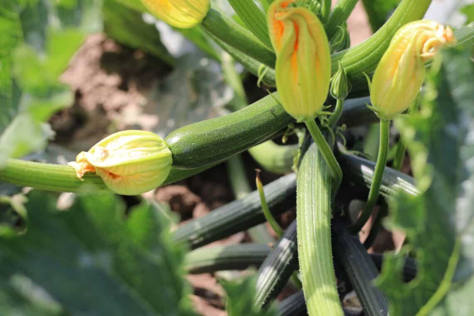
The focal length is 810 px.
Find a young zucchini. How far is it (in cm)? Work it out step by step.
Location: (226, 134)
Opposite edges: (172, 154), (285, 112)
Apparent size = √((285 − 172)² + (154 − 112)²) = 121 px
True size ≈ 11.3 cm
Depth = focal length × true size ÷ apparent size = 810 × 11.3 ÷ 121 = 75.6 cm
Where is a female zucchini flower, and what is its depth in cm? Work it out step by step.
Location: (127, 161)
Opposite edges: (68, 163), (171, 160)
Apparent size = √((171 − 68)² + (163 − 160)²) = 103 px
True size ≈ 8.9 cm
Depth = focal length × true size ÷ apparent size = 810 × 8.9 ÷ 103 = 70.0 cm
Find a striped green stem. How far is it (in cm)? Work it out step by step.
Location: (376, 177)
Opposite edges: (356, 233), (389, 121)
Apparent size = √((389 − 356)² + (233 − 121)²) = 117 px
True size ≈ 10.3 cm
Depth = focal length × true size ÷ apparent size = 810 × 10.3 ÷ 117 = 71.3 cm
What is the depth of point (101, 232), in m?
0.560
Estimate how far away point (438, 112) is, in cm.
56.3
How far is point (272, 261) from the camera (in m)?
0.803
